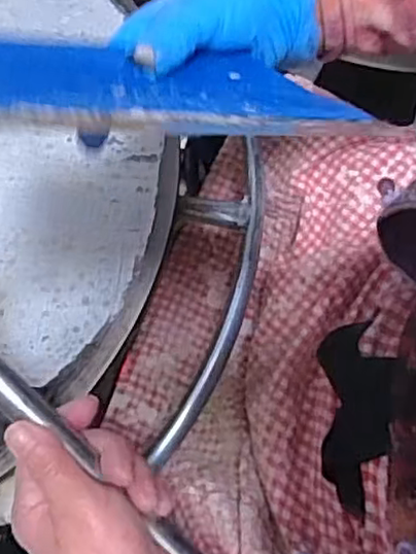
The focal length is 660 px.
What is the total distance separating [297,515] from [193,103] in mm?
331

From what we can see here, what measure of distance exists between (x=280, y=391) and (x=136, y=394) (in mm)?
188

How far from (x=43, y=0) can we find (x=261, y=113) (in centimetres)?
39.7

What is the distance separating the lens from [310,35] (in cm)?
36.8

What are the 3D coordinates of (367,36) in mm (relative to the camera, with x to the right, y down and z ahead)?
(94, -143, 379)

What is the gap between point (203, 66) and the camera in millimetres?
318

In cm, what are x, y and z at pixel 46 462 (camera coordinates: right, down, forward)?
(-7.9, 8.7, 33.8)

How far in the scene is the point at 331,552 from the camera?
460 mm

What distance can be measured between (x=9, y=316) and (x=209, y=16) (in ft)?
0.936

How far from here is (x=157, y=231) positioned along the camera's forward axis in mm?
522

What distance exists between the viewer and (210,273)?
69.4cm

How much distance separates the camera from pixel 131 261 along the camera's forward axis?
51.5 cm

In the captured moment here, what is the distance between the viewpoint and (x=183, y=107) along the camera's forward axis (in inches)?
10.38

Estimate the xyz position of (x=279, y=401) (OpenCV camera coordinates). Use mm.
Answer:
(53, 89, 524)

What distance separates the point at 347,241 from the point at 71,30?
311mm

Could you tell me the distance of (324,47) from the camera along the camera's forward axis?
37.8 centimetres

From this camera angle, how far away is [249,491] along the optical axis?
0.543 m
